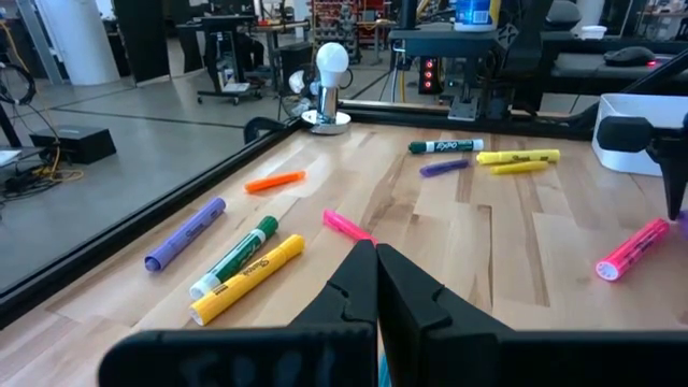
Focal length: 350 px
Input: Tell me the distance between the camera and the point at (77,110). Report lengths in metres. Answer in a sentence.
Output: The estimated depth of the point at (77,110) from the camera is 3.747 m.
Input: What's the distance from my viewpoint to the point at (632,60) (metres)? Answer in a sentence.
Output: The photo places the point at (632,60) at a depth of 0.835 m.
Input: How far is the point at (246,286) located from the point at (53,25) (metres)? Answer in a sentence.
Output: The point at (53,25) lies at a distance from the point at (246,286) of about 5.439 m.
